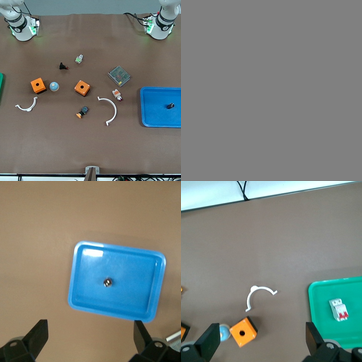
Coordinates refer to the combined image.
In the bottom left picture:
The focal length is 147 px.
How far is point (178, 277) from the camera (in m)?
0.541
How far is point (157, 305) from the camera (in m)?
0.535
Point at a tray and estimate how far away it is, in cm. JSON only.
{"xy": [77, 298], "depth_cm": 58.8}
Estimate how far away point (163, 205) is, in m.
0.523
